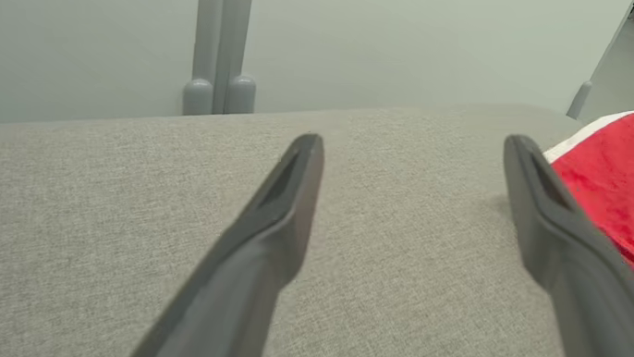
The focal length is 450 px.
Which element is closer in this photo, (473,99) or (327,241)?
(327,241)

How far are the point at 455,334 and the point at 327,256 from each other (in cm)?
8.3

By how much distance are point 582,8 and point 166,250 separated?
108.7 cm

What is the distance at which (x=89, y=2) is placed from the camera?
1.854 feet

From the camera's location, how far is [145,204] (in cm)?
28.4

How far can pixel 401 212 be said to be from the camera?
1.040 feet

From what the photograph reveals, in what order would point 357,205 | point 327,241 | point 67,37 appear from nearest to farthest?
1. point 327,241
2. point 357,205
3. point 67,37

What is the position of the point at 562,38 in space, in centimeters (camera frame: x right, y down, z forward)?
(59.3, -33.9, 99.0)

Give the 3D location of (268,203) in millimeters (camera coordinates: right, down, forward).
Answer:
(-9, 4, 86)

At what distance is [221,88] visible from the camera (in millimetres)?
718

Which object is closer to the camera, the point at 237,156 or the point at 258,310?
the point at 258,310

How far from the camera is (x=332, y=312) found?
0.796 ft

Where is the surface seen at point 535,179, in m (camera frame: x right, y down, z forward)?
(0.043, 0.001, 0.085)

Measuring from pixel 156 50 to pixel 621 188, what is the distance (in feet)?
1.901

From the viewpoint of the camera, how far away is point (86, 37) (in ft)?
1.937

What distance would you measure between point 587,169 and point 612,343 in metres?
0.296

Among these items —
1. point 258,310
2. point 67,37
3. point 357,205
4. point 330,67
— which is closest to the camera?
point 258,310

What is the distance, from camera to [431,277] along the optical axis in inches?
10.74

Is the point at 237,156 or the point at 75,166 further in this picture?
the point at 237,156

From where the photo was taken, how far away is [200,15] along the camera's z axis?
627 mm

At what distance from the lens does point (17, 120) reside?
62.2 centimetres

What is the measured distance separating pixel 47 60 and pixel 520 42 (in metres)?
0.869

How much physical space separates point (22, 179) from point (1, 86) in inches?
15.19
